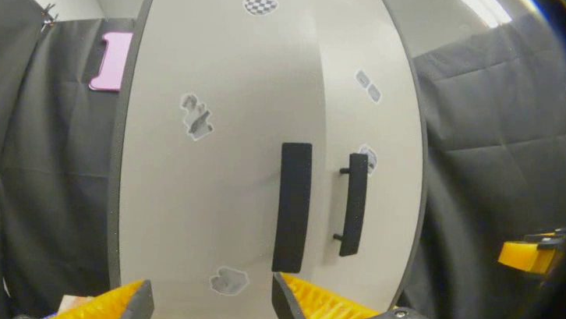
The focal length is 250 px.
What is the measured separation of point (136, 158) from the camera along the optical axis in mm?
287

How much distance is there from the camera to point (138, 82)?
29.7 centimetres

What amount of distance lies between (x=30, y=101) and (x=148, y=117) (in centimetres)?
83.1

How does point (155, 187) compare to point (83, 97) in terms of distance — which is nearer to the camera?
point (155, 187)

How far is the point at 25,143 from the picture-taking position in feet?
1.754

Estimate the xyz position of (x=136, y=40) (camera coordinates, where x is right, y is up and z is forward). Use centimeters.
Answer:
(-21.7, 21.9, 30.2)

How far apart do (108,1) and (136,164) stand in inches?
92.62

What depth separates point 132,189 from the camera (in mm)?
282

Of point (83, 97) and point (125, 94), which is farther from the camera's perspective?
point (83, 97)

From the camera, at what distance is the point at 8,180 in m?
0.471

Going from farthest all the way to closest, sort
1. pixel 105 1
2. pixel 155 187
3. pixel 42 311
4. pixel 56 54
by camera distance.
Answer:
pixel 105 1, pixel 56 54, pixel 42 311, pixel 155 187

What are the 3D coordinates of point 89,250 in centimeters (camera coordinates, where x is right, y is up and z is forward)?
(-64.4, -38.2, 61.9)

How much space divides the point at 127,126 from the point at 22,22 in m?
1.027

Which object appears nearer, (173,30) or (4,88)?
(173,30)

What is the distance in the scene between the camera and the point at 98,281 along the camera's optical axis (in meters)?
0.613

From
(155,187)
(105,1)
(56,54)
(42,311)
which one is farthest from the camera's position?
(105,1)

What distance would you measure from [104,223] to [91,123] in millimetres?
426

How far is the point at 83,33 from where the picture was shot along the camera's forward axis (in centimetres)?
70.4

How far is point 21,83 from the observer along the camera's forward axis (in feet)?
1.746

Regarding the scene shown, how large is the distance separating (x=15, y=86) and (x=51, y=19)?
48.9 cm

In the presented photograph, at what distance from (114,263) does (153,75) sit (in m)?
0.323

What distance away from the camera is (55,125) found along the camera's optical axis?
0.618 meters

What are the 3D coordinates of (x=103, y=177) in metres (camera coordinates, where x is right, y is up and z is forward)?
(-0.611, -0.076, 0.694)
